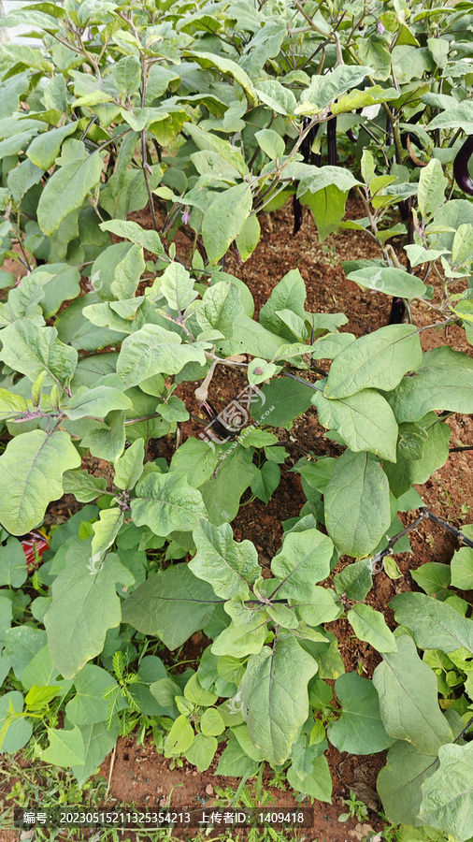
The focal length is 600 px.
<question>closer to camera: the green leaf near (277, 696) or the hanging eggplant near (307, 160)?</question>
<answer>The green leaf.</answer>
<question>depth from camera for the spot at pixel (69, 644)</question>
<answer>Approx. 0.744 metres.</answer>
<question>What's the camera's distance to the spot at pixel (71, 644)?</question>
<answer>Approx. 0.744 metres.</answer>
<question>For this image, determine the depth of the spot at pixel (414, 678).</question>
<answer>Approx. 0.798 metres.</answer>
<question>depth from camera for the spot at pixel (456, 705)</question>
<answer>Approx. 0.858 metres.</answer>
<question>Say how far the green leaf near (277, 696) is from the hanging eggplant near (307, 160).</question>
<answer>Approx. 1.041 metres.</answer>
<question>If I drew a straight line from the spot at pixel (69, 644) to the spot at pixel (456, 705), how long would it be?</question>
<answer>Approx. 0.552 metres.</answer>
